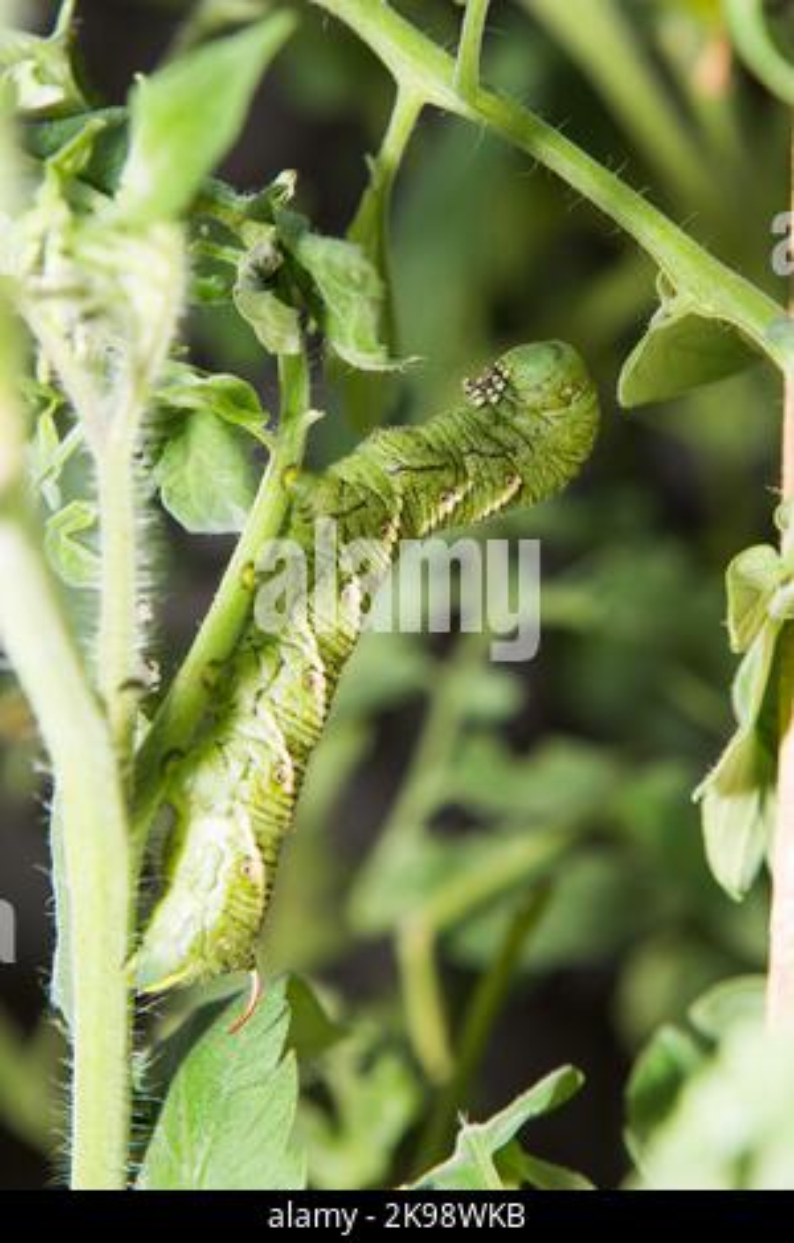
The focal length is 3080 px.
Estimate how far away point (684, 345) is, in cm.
28.8
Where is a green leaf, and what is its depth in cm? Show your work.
Pixel: (745, 776)
Edge pixels: (731, 895), (766, 622)
Size in the image = √((766 - 731)² + (895 - 622)²) = 275 px
Actual size ≈ 2.6 cm
Distance from the camera = focal length · actual size / size in the image = 3080 · 2.6 / 275 = 29.1 cm
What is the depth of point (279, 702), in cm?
28.1
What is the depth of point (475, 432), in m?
0.31
